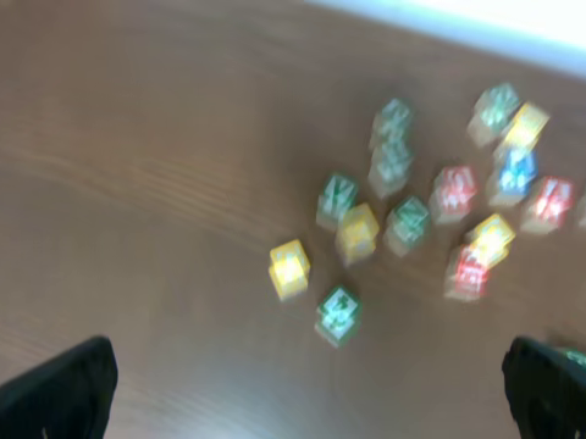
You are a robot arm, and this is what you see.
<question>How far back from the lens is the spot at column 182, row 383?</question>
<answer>36.9 centimetres.</answer>
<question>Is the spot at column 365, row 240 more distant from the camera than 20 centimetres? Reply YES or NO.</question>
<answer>YES.</answer>
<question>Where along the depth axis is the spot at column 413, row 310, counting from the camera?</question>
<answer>38.5 centimetres.</answer>
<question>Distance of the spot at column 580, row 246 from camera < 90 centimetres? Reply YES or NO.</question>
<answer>YES.</answer>
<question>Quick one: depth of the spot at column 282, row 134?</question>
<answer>44.3 centimetres.</answer>
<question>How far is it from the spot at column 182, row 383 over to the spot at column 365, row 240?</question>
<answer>22.2 centimetres.</answer>
